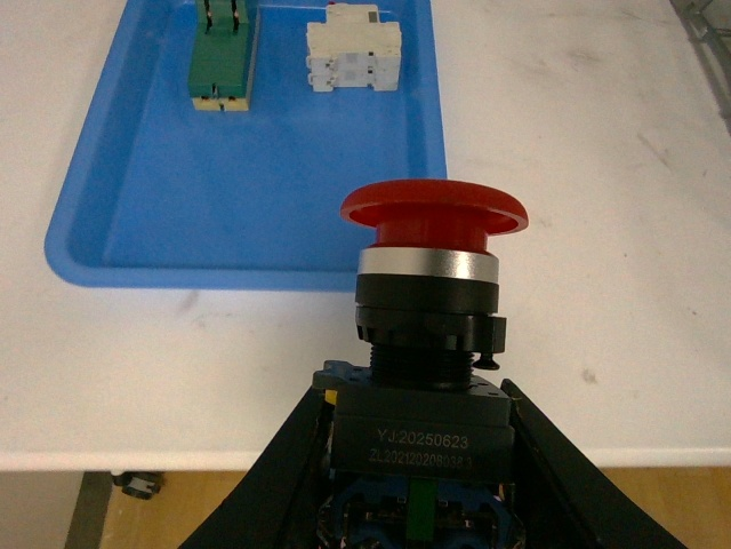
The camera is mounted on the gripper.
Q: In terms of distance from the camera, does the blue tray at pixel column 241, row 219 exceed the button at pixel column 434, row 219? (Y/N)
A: Y
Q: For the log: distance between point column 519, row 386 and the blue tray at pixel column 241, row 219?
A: Somewhere around 224 millimetres.
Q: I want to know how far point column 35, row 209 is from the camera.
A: 329 millimetres or so.
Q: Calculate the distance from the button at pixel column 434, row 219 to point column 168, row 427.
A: 251 millimetres or so.
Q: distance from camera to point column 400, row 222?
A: Approximately 84 millimetres.
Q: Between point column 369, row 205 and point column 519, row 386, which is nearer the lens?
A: point column 369, row 205
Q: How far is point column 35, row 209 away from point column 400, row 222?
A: I'd say 350 millimetres.
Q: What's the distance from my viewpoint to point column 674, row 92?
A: Around 415 millimetres.
